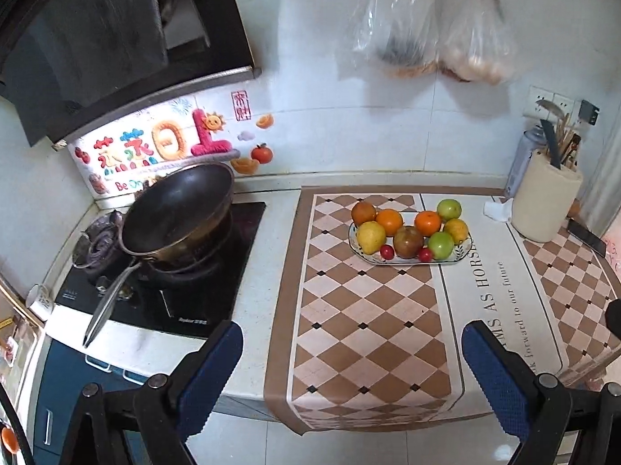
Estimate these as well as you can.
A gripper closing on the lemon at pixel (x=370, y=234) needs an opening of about 2.4 in.
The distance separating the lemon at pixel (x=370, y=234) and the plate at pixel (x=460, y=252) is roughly 8.1 in.
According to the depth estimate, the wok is 23.3 in from the camera.
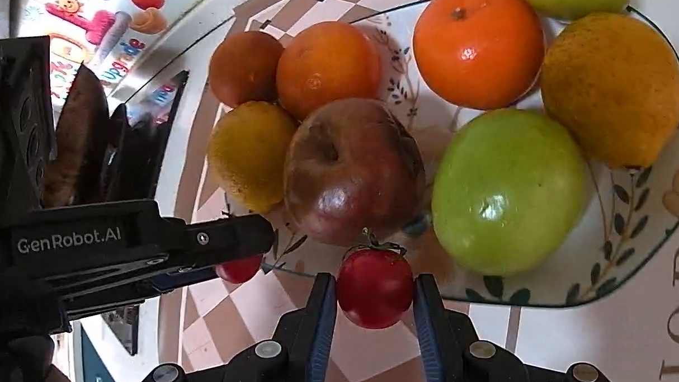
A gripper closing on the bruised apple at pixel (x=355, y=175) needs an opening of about 2.3 in.
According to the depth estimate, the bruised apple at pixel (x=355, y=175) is 5.1 in from the camera.
